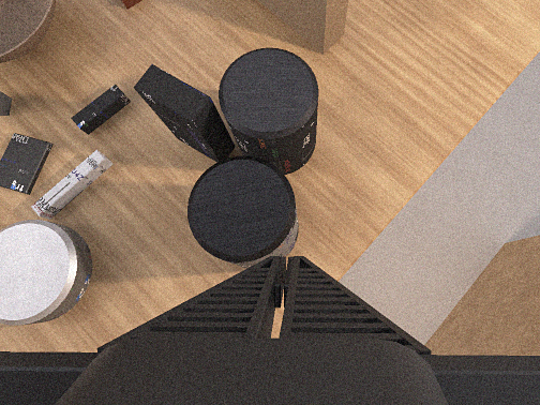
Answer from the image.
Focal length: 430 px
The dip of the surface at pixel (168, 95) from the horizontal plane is 0°.
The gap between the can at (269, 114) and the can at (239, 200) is 14 mm.
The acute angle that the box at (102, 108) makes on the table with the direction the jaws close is 44°.
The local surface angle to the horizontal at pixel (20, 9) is 0°.
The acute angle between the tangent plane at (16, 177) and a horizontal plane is 0°.
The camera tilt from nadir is 12°.
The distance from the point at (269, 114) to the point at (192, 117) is 55 mm.
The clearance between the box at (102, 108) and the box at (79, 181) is 28 mm.
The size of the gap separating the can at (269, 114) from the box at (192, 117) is 5 mm.
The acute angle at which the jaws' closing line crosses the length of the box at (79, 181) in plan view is 47°.
